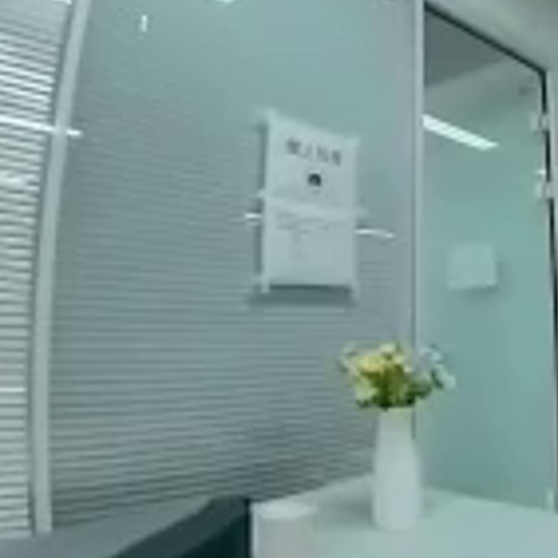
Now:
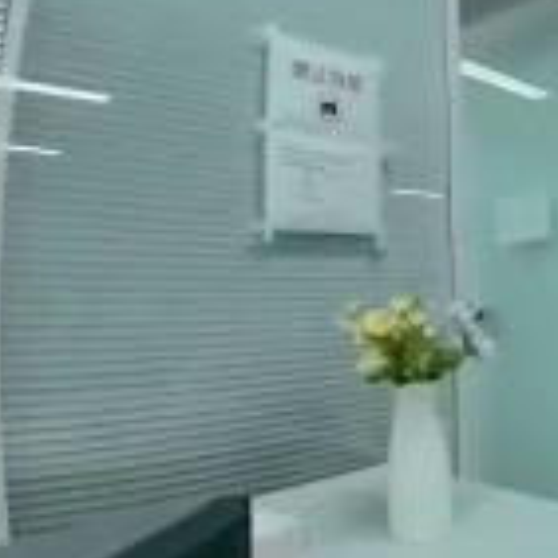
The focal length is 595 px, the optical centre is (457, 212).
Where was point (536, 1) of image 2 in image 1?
[489, 73]
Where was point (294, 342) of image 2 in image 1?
[284, 377]
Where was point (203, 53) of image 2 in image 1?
[213, 131]
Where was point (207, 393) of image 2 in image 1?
[212, 418]
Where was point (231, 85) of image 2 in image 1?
[234, 154]
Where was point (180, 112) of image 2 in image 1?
[194, 182]
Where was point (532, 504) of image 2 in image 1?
[481, 504]
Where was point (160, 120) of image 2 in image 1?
[178, 188]
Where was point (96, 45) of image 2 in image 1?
[127, 124]
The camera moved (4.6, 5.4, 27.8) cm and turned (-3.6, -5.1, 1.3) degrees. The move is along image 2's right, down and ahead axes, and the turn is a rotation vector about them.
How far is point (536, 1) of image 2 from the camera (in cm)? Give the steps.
In image 1: (489, 73)
Lens distortion: too large to triangulate
Estimated depth ≈ 210.6 cm
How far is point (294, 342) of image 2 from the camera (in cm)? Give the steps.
In image 1: (284, 377)
Lens distortion: too large to triangulate
Estimated depth ≈ 125.0 cm
